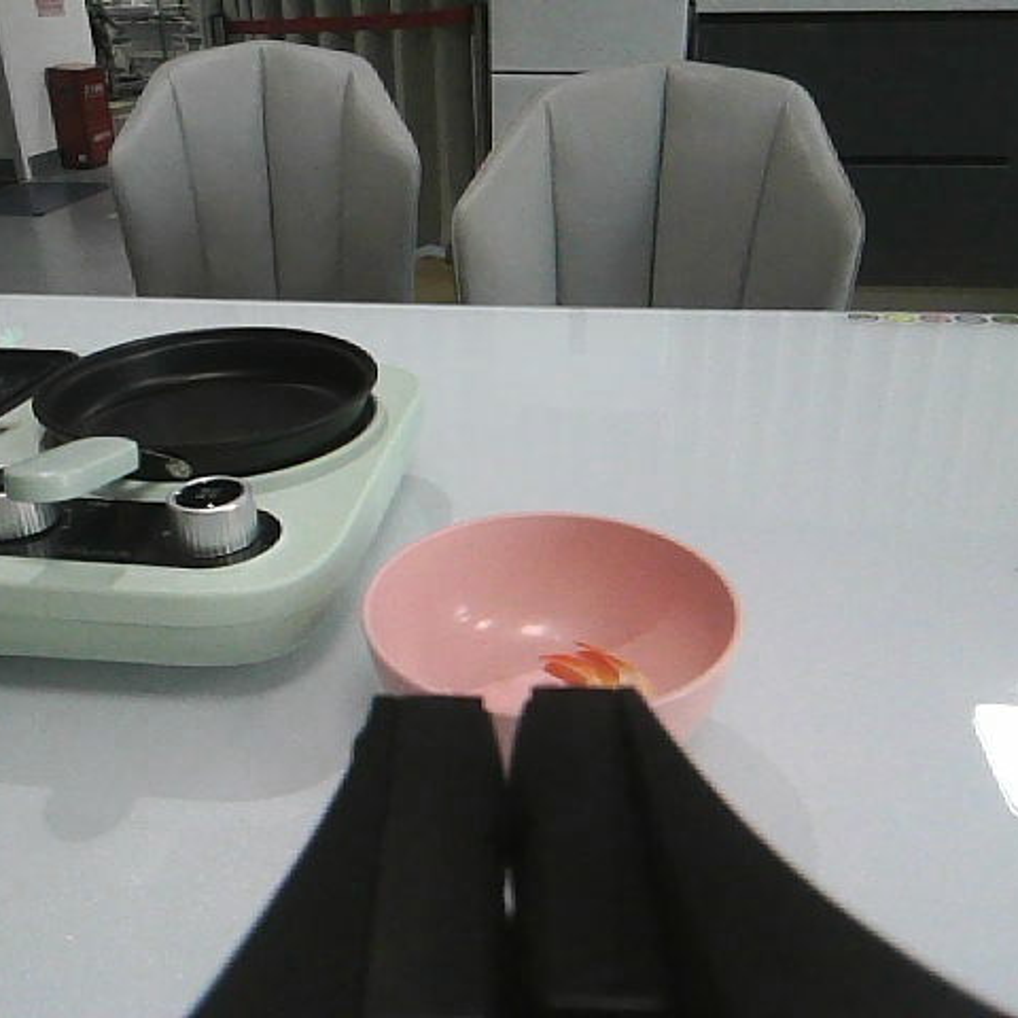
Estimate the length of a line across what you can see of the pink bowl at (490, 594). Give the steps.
Real size ≈ 12.7 cm
Edges: (368, 635), (739, 621)
Size in pixels = √((739 − 368)² + (635 − 621)²) = 371 px
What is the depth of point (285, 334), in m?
0.588
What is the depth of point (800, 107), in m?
1.219
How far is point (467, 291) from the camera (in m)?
1.258
